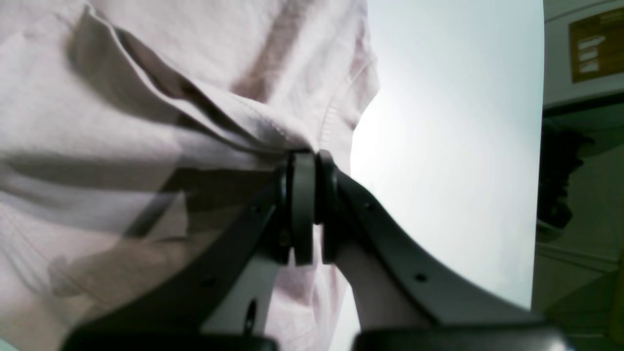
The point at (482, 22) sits 0.306 meters from the camera.
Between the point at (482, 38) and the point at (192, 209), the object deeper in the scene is the point at (482, 38).
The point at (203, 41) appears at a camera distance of 0.143 meters.
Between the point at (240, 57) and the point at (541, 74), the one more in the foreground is the point at (240, 57).
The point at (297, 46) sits 0.166 meters from the camera.
